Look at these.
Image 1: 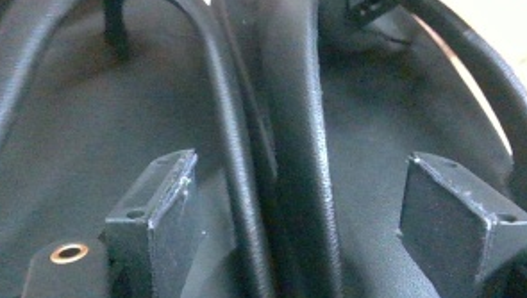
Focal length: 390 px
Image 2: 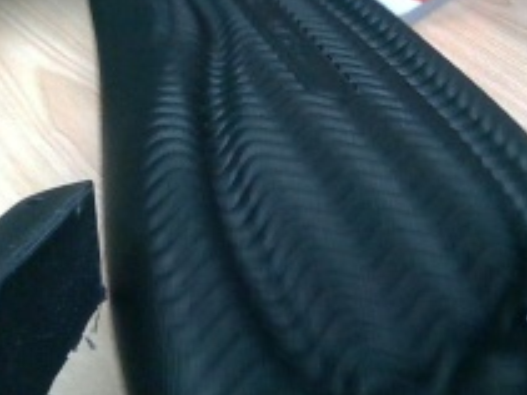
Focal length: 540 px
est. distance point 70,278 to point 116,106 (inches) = 4.9
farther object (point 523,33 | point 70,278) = point 523,33
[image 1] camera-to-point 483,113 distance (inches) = 6.5
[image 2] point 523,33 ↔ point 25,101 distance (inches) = 9.6
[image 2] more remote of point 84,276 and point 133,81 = point 133,81
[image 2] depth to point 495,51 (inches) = 10.6
